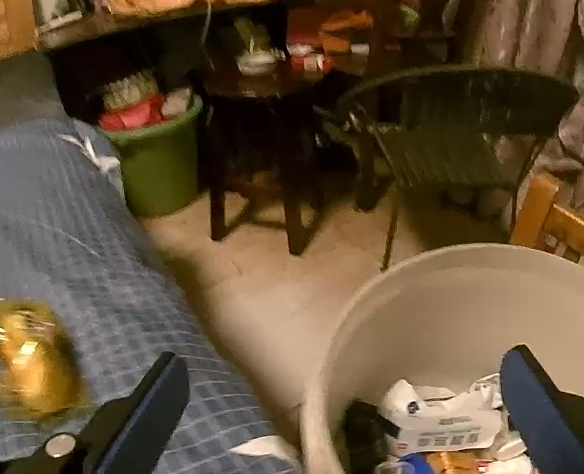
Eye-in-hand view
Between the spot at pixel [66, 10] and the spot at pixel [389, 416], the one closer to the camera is the spot at pixel [389, 416].
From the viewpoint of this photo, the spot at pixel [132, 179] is 116.8 cm away.
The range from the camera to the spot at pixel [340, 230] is 120.1 cm.
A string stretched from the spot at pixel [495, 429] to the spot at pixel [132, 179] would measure 111.9 cm.
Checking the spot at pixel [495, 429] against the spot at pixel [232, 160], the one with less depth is the spot at pixel [495, 429].
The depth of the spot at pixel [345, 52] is 118.8 cm.
